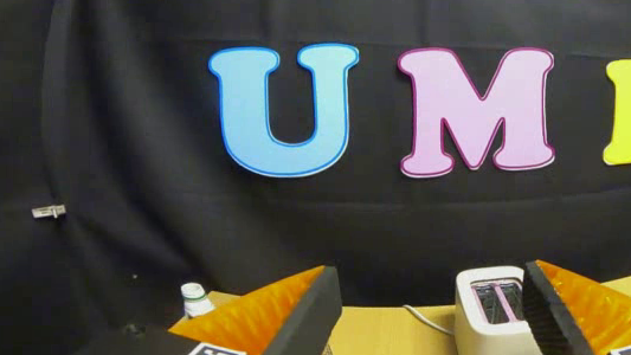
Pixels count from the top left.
### I'd like the distance from the camera to the spot at (391,272).
The estimated depth of the spot at (391,272) from the camera is 66.5 centimeters.

### What's the range from the camera to the spot at (335,60)?
Measured from the camera, the spot at (335,60) is 57.4 centimeters away.

### What's the depth of the spot at (381,15) in this frame?
Relative to the camera, the spot at (381,15) sits at a depth of 54.6 centimeters.

